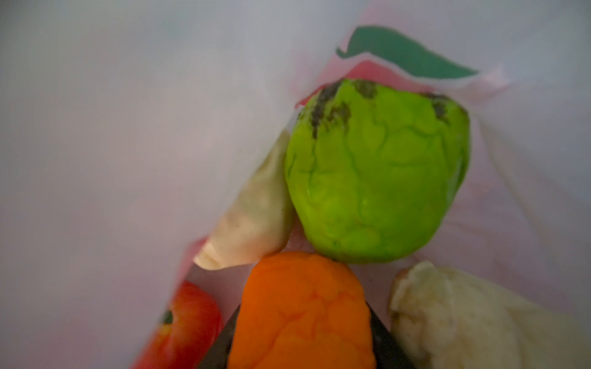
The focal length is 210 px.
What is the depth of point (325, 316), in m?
0.066
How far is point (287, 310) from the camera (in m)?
0.066
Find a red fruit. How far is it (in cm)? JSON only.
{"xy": [185, 335], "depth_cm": 9.9}
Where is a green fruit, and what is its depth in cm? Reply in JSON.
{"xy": [376, 160], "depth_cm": 6.5}
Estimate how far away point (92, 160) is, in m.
0.186
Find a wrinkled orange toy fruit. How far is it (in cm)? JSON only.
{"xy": [302, 322], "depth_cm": 6.4}
